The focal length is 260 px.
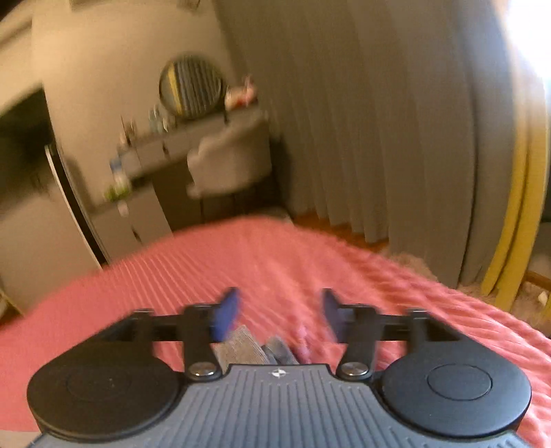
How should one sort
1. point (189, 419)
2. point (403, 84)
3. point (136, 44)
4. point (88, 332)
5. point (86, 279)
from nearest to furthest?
point (189, 419)
point (88, 332)
point (86, 279)
point (403, 84)
point (136, 44)

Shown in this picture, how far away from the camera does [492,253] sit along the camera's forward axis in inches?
26.14

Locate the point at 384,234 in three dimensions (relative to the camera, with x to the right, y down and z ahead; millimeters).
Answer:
(525, -13, 1201)

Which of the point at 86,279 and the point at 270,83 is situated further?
the point at 270,83

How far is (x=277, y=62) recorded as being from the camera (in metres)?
1.23

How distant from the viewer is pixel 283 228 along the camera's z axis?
496 mm

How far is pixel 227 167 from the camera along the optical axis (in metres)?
1.29

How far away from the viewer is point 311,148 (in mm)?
1348

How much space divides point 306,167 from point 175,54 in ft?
4.34

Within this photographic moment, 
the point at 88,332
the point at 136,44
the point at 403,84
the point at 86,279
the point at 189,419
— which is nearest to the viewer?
the point at 189,419

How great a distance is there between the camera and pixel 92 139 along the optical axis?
4.505ft

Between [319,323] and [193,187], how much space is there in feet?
4.46

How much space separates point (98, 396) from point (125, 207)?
153.2 centimetres

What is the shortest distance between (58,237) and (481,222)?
251.3 centimetres

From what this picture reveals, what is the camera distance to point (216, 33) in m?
1.51

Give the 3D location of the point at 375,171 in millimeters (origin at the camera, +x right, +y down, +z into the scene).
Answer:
(423, -287, 1046)

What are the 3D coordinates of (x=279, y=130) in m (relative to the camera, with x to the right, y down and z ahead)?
(0.004, -0.668, 1.525)

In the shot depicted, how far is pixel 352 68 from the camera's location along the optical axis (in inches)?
33.03

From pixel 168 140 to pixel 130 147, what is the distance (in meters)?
0.24

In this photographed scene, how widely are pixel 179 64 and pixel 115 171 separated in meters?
0.90

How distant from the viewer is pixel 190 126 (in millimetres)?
1350

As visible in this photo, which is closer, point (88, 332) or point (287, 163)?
point (88, 332)

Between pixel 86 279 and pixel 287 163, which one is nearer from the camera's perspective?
pixel 86 279
